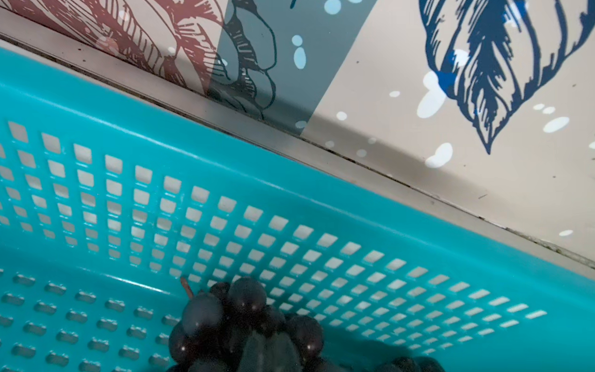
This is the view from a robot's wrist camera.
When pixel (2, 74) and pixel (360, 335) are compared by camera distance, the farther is pixel (360, 335).
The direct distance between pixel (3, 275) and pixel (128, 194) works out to 9.3 centimeters.
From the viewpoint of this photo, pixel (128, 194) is 11.8 centimeters away.
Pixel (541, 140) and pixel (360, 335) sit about 19.4 centimeters from each other.
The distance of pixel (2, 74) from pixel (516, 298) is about 20.9 centimeters.
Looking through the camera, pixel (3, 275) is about 14.6 centimeters away.
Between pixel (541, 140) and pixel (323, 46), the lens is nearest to pixel (323, 46).
